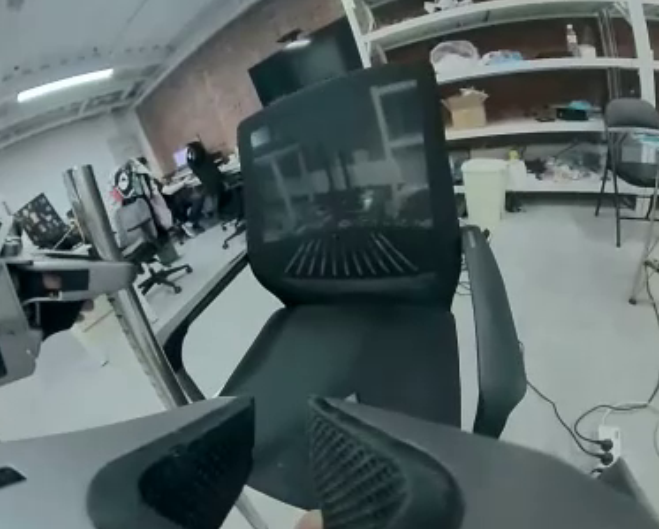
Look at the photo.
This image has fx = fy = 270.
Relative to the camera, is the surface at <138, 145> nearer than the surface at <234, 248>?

No

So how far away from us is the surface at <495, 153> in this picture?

2.23 metres

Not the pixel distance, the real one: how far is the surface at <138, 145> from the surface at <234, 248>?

3.79 metres

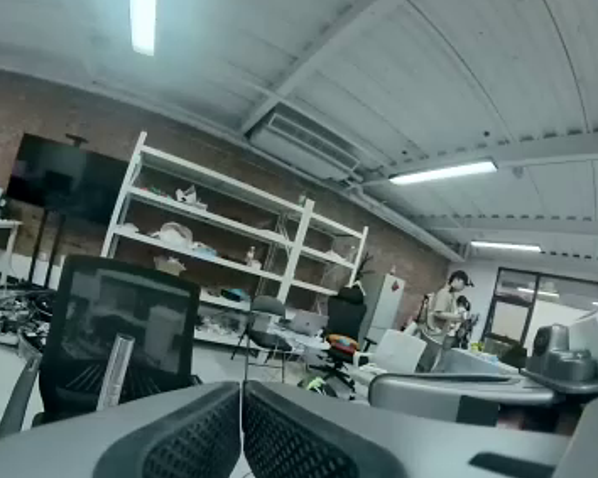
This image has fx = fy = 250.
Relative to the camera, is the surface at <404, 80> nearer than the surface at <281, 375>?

Yes

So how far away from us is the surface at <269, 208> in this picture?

3.48 metres

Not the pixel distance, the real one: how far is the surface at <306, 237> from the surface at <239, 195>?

1.28 metres

